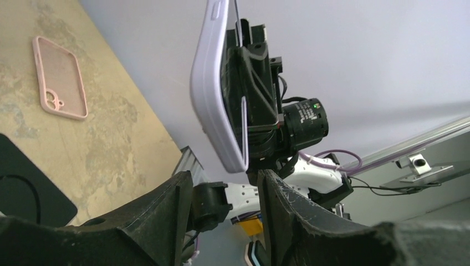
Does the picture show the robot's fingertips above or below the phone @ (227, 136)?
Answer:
Below.
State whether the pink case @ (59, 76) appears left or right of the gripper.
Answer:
Left.
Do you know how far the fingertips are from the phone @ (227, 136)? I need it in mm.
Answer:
Approx. 53 millimeters.
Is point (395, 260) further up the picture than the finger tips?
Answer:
No.
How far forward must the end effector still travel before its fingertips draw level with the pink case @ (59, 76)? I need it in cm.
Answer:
Approx. 28.2 centimeters.
